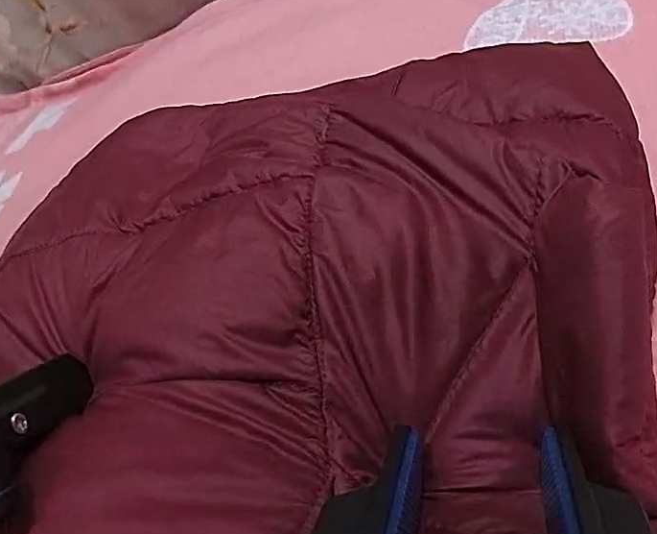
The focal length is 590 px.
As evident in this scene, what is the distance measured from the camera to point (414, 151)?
149 mm

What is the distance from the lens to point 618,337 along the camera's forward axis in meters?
0.108

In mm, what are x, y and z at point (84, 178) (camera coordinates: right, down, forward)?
(-91, -32, 205)

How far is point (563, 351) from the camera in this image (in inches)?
4.50

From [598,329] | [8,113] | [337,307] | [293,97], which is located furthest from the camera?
[8,113]

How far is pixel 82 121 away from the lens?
0.576 meters

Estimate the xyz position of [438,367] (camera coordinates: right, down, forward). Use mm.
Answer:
(23, 21, 125)

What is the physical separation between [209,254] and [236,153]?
3.9cm

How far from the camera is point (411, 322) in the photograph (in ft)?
0.419

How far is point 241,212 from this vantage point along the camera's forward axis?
15.1 centimetres

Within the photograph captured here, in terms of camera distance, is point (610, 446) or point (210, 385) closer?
point (610, 446)

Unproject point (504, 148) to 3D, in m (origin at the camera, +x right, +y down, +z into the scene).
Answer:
(0.043, -0.030, 0.142)

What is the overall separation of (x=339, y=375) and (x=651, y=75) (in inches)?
8.80

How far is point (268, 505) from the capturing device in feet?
0.382

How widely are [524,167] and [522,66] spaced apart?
0.053 m

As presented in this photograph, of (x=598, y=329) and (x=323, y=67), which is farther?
(x=323, y=67)

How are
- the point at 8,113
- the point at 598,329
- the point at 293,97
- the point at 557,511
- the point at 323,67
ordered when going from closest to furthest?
the point at 557,511 < the point at 598,329 < the point at 293,97 < the point at 323,67 < the point at 8,113

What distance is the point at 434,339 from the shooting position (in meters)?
0.127

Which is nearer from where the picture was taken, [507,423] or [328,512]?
[328,512]

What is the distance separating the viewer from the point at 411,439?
0.356 ft

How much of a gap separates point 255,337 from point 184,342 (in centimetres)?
1.8

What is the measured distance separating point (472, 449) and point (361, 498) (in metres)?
0.032

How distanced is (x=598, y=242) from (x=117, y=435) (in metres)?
0.118
